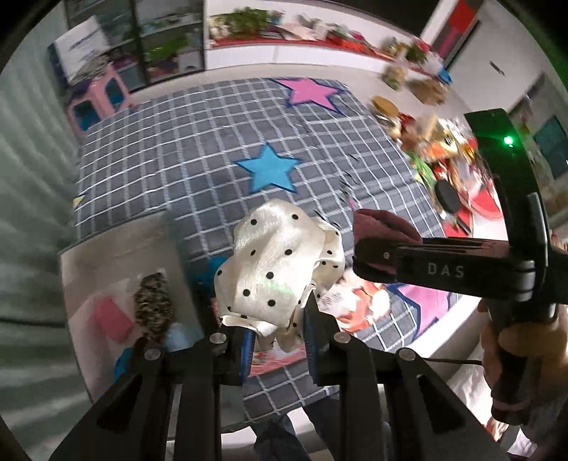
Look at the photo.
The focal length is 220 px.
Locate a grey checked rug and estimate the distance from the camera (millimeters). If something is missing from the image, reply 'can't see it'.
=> (199,149), 394 mm
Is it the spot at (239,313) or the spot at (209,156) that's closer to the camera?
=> The spot at (239,313).
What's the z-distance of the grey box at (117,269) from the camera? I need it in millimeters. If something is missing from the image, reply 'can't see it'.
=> ~294 mm.
